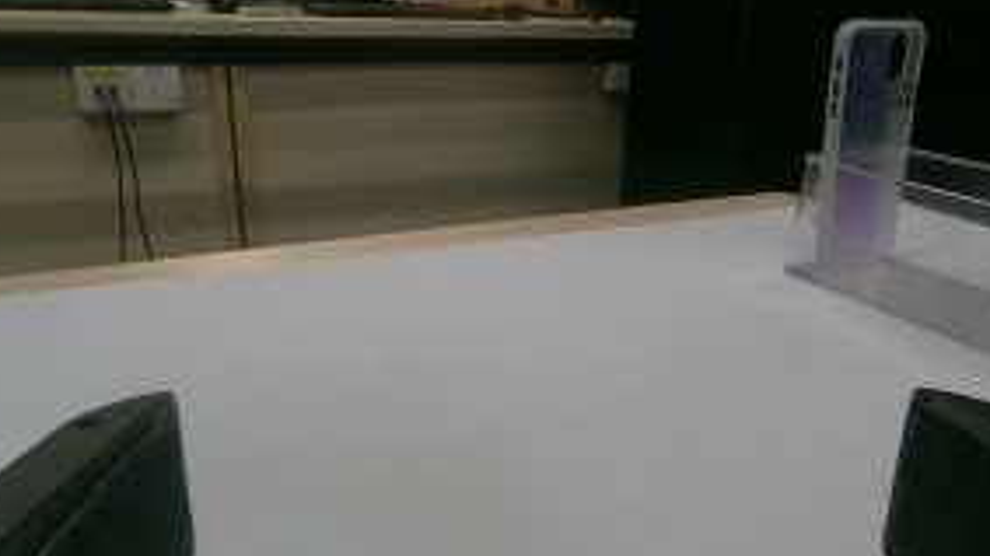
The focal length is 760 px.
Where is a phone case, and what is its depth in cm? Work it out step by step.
Location: (879, 43)
Edge pixels: (849, 258), (882, 22)
Apparent size = √((882 − 849)² + (258 − 22)²) = 238 px
Real size ≈ 14.1 cm
Depth = focal length × real size / apparent size = 760 × 14.1 / 238 = 45.0 cm
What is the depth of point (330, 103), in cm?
152.9
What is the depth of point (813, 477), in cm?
28.5
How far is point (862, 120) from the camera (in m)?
0.46
